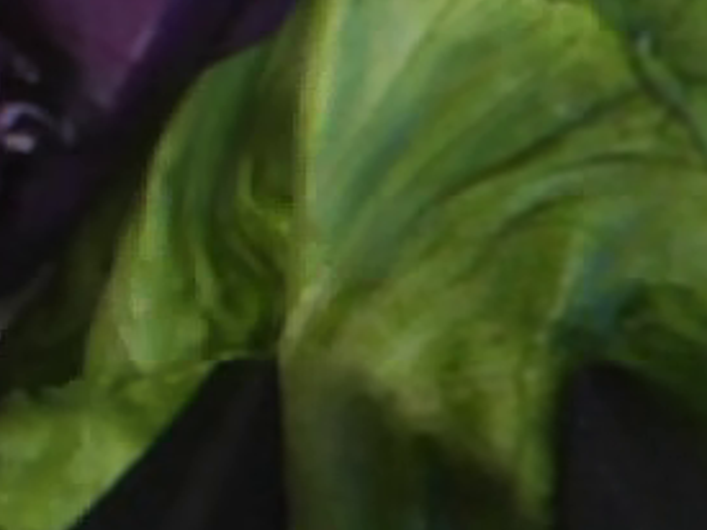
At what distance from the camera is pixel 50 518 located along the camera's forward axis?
13.2 centimetres

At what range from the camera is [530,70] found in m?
0.111

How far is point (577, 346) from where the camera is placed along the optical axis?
10.9 cm

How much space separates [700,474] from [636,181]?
3.0 cm

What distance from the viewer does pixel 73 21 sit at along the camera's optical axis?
11.4 cm

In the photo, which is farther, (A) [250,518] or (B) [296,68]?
(B) [296,68]

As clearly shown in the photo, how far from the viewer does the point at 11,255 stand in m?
0.121

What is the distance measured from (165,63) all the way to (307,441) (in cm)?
3.8

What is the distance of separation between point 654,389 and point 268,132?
0.148 feet

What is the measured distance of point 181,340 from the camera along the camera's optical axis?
129mm

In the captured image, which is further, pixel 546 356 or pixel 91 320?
pixel 91 320

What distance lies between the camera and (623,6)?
0.399 ft

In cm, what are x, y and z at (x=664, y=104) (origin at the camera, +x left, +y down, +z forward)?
(-2.8, -1.4, 11.1)

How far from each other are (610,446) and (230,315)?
46mm

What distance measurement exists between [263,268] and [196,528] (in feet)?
0.147

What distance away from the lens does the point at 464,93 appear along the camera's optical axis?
11.2 centimetres

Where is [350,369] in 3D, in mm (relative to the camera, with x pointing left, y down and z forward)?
(0, 9, 110)

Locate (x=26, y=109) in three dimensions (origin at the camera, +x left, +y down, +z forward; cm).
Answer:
(2.9, -1.4, 11.2)

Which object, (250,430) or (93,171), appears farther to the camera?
(93,171)

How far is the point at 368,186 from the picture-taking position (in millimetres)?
112
